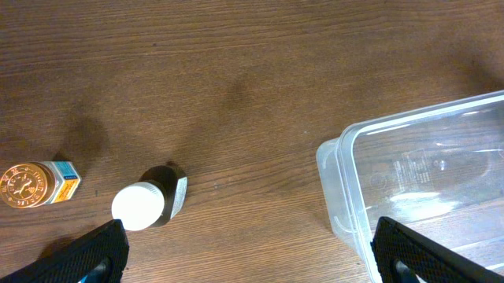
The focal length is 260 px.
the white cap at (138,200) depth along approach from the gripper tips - 6.1 cm
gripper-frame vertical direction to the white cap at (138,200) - down
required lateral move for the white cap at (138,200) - left
